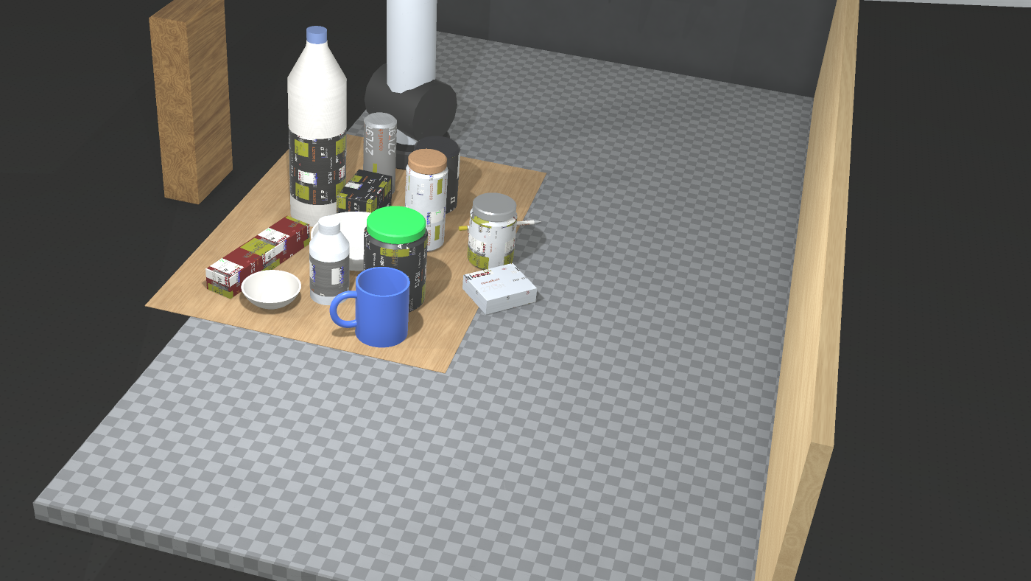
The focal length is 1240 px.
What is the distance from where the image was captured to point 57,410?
2.55m

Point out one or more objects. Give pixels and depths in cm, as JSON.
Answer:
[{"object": "mug", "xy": [375, 310], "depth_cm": 167.3}, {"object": "bottle", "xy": [328, 262], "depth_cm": 174.0}]

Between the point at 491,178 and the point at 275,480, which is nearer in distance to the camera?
the point at 275,480

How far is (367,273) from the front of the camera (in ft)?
5.62

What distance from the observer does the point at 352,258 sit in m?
1.88

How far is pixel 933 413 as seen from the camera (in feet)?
9.11

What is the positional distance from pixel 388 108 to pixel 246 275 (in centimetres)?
45.6

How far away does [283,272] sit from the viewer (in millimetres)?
1795

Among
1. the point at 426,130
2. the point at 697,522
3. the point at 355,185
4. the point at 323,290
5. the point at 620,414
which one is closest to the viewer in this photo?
the point at 697,522

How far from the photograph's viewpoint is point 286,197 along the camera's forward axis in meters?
2.02

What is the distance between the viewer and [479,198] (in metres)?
1.86

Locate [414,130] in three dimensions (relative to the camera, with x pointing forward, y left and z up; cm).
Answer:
(208.1, 17.0, 26.8)

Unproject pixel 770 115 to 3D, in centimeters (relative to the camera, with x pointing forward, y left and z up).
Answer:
(243.8, -50.2, 34.4)

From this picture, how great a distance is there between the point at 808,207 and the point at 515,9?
952 millimetres

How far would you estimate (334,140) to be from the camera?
188.3 cm

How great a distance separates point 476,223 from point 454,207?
0.612ft

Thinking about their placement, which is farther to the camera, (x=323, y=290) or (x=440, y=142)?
(x=440, y=142)

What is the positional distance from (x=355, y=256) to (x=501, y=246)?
22.5 cm
